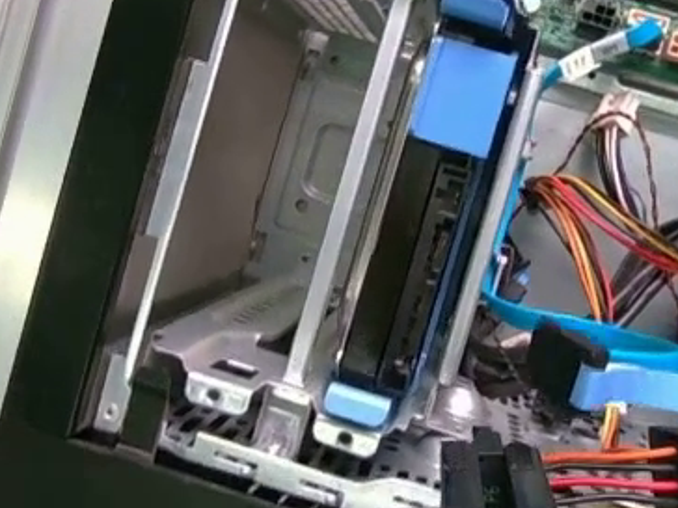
(1) How far off is point (323, 166) from whoever took this picture, in cm?
Solution: 35.5 cm, roughly.
(2) From this vantage point, how far off is the disk at pixel (414, 267), in cm?
Solution: Approximately 19.5 cm.
(3) Determine whether point (412, 192) is positioned farther from the camera than point (23, 131). (yes/no)
Solution: No
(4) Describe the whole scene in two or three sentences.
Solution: This is a close view inside an open computer case. A metal cage on the left has an empty slot next to one that's filled, and bundles of colourful wires run along the right side. Part of a green circuit board shows at the top right.
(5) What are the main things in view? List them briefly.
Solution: Metal drive cage, drive in a blue carrier, coloured wires, black connectors, green circuit board
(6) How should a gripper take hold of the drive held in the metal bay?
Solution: Grip it by its blue plastic carrier and pull gently and straight, keeping clear of the exposed electronics.
